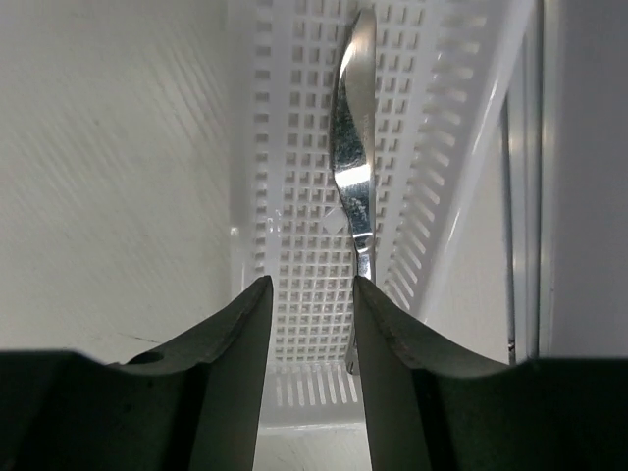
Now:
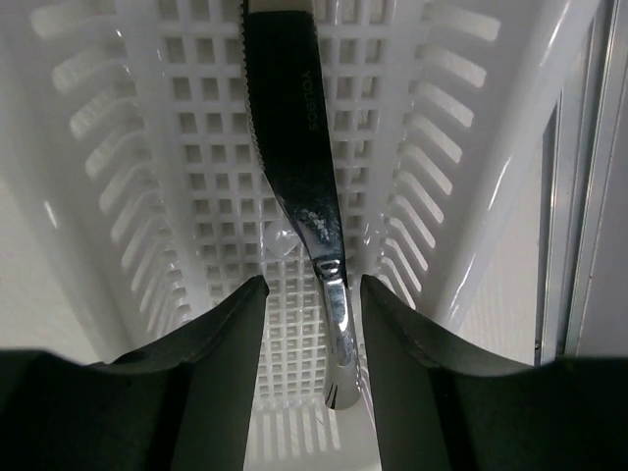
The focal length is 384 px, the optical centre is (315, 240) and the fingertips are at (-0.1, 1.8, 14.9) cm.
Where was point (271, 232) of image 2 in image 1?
[328, 214]
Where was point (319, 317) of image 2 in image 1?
[350, 286]
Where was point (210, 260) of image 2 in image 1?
[285, 234]
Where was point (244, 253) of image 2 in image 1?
[309, 229]
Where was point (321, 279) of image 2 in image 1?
[358, 249]
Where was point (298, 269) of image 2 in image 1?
[341, 244]
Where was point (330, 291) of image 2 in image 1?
[362, 259]
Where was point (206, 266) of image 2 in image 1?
[282, 238]
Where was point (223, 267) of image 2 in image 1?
[293, 239]
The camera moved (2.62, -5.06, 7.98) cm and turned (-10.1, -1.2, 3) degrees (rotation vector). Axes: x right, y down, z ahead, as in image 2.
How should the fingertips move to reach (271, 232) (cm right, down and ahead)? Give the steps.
In image 1: (328, 214)
Lens distortion: small
Without the rotation = (328, 214) rotated by (10.1, 1.2, -3) degrees = (333, 144)
Parallax in y = 144 - 232 = -88 px
Pixels from centre = 144 - 240 = -96 px
Depth = (focal length * move down - pixels from centre * move ahead) / parallax = (384 * (-5.06) - (-96) * 7.98) / (-88) = (-1943.04 - (-766.08)) / (-88) = -1176.96 / (-88) = 13.4 cm
Right of the camera = (x - centre x) * depth / focal length = (271 - 315) * 13.4 / 384 = -1.5 cm
Down from the camera = (y - centre y) * depth / focal length = (232 - 240) * 13.4 / 384 = -0.3 cm
Offset = (right, down, depth) - fingertips = (-1.5, -0.3, 13.4) - (-0.1, 1.8, 14.9) = (-1.4, -2.1, -1.5) cm
If I closed now, would that point be between the fingertips? no
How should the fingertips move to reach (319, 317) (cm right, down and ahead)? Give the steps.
In image 1: (350, 286)
Lens distortion: small
Without the rotation = (350, 286) rotated by (10.1, 1.2, -3) degrees = (359, 216)
Parallax in y = 216 - 317 = -101 px
Pixels from centre = 216 - 240 = -24 px
Depth = (focal length * move down - pixels from centre * move ahead) / parallax = (384 * (-5.06) - (-24) * 7.98) / (-101) = (-1943.04 - (-191.52)) / (-101) = -1751.52 / (-101) = 17.3 cm
Right of the camera = (x - centre x) * depth / focal length = (319 - 315) * 17.3 / 384 = 0.2 cm
Down from the camera = (y - centre y) * depth / focal length = (317 - 240) * 17.3 / 384 = 3.5 cm
Offset = (right, down, depth) - fingertips = (0.2, 3.5, 17.3) - (-0.1, 1.8, 14.9) = (0.3, 1.7, 2.4) cm
If I closed now, would that point be between the fingertips? no
